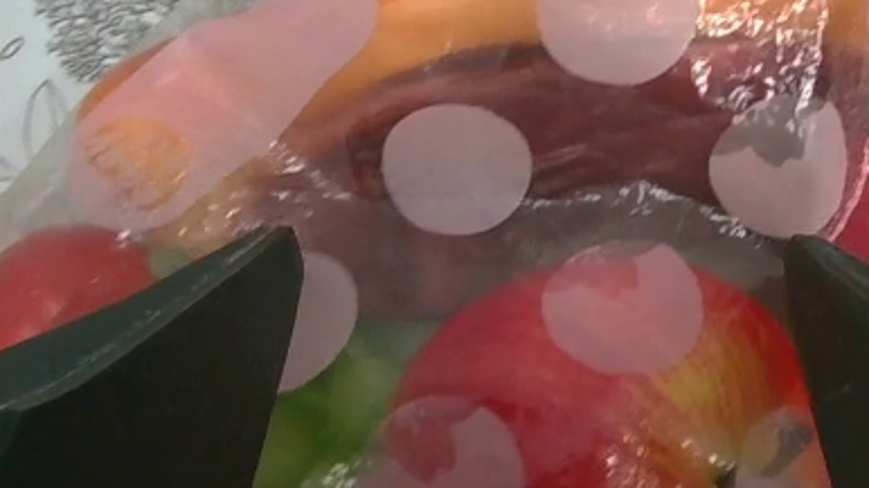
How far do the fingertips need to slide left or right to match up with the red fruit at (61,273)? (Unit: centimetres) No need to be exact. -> 8 centimetres left
